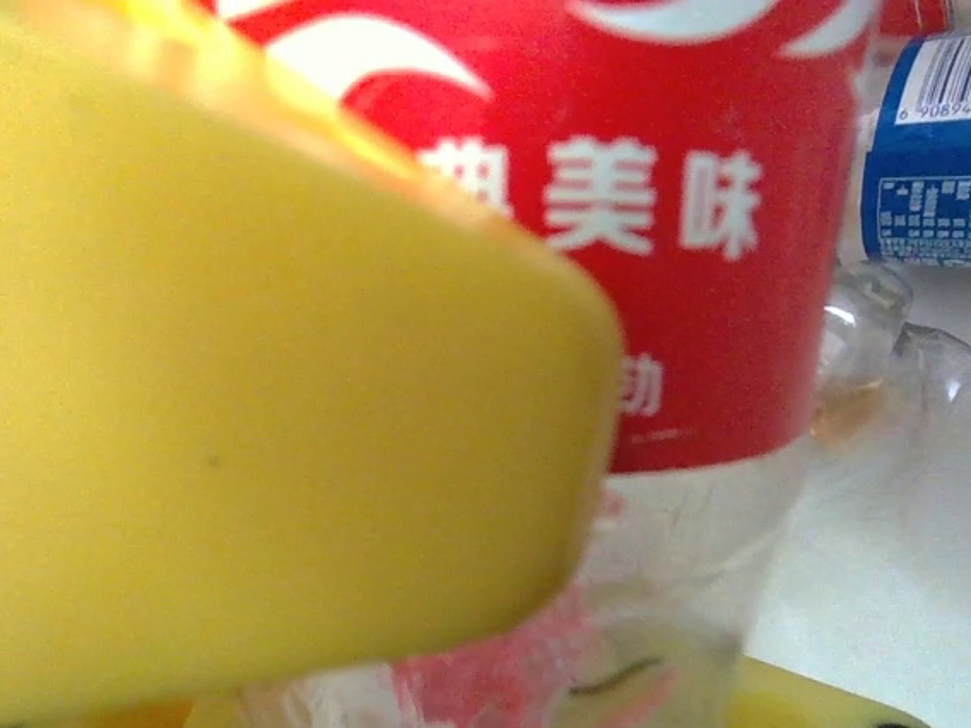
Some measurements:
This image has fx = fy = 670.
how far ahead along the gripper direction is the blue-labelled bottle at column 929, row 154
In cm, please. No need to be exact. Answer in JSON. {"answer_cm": 9}
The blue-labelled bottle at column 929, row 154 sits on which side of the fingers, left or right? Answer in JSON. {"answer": "right"}
